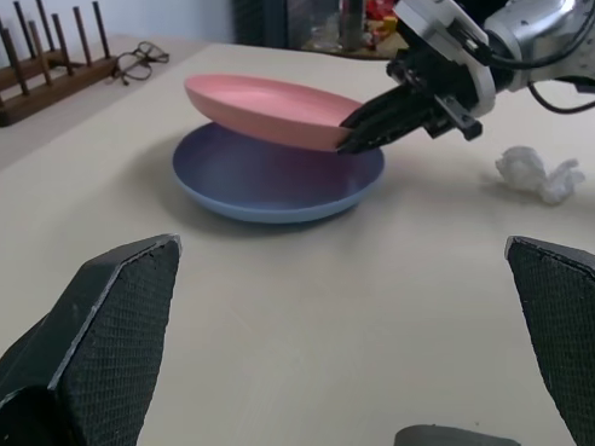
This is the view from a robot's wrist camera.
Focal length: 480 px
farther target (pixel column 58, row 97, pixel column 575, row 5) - Pixel column 58, row 97.
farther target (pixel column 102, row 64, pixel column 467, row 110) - Pixel column 102, row 64.
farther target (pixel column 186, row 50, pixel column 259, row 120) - Pixel column 186, row 50.
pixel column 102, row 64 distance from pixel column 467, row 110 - 539 mm.
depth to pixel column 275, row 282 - 324 mm.
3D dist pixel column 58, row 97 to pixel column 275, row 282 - 462 mm.
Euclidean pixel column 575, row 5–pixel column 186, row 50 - 586 mm.
